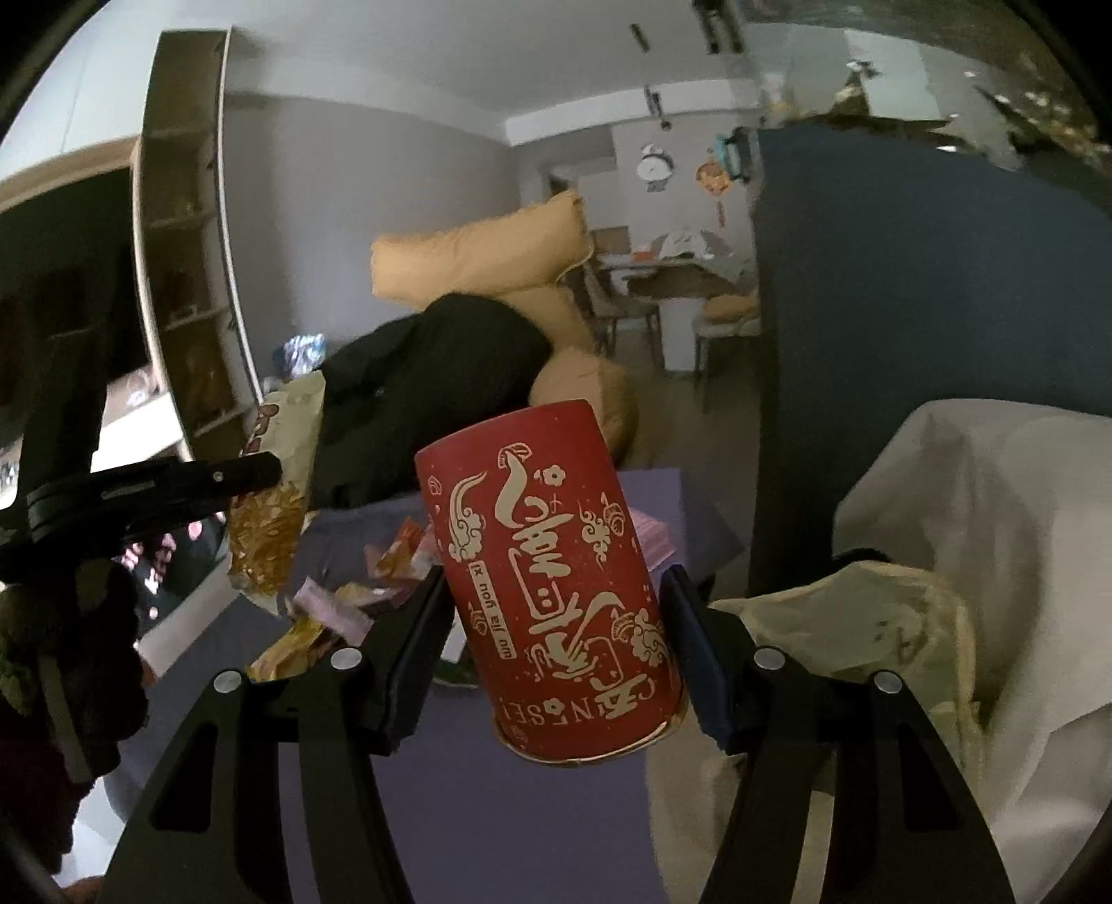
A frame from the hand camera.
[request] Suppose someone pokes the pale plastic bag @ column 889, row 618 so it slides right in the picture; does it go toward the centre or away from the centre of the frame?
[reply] Away from the centre
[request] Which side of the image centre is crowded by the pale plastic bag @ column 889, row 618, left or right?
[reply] Right
